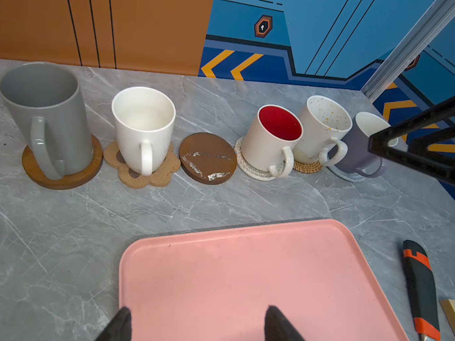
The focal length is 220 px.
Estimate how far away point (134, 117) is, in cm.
33.1
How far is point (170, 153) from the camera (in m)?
0.396
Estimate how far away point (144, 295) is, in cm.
27.5
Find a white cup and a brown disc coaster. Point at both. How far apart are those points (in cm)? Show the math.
White cup: pixel (144, 111), depth: about 33.1 cm
Brown disc coaster: pixel (71, 181), depth: about 32.5 cm
Difference in the image plane: about 14.3 cm
Depth difference = 33.1 - 32.5 = 0.6 cm
Straight-line distance = sqrt(difference in the image plane^2 + depth difference^2) = sqrt(14.3^2 + 0.6^2) = 14.3 cm
